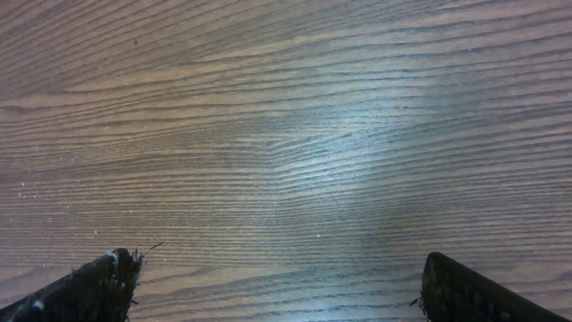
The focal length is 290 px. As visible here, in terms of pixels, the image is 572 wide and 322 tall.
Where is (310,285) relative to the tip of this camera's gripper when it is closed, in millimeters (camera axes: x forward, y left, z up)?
(107, -19, -53)

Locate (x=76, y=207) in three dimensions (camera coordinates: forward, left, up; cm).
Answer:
(26.0, 18.7, -4.3)

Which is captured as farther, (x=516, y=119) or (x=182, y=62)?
(x=182, y=62)

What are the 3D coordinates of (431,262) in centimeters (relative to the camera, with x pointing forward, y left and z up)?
(9.1, -4.6, -3.2)

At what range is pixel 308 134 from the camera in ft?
0.673

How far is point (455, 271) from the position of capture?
7.8 cm

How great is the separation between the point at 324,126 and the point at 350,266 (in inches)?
3.81

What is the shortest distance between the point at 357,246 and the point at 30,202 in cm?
30.3

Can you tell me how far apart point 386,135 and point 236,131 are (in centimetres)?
10.8

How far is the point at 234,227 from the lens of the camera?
21.8 cm

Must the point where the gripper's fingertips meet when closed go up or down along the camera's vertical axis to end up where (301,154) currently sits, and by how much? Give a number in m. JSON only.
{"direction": "up", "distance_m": 0.039}

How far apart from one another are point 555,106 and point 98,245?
0.347 meters

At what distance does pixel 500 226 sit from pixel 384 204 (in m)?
0.067

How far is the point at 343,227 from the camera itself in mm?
197

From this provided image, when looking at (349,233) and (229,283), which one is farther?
(229,283)

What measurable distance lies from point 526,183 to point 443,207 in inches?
1.86

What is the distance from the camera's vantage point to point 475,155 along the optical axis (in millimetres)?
177

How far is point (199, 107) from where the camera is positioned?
9.01 inches

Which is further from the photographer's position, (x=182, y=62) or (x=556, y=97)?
(x=182, y=62)

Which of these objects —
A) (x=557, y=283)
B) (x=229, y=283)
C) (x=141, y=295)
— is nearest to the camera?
(x=557, y=283)

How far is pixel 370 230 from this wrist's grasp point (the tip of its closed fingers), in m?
0.113

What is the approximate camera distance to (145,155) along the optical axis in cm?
24.1

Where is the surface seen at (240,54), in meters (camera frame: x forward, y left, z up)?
(0.221, 0.033, 0.080)

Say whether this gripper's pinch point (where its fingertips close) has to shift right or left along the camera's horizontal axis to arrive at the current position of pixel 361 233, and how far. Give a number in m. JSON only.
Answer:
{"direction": "right", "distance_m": 0.052}

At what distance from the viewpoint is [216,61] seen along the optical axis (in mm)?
226

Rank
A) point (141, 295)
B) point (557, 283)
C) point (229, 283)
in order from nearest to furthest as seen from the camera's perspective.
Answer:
point (557, 283) → point (229, 283) → point (141, 295)

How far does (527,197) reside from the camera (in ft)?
0.554
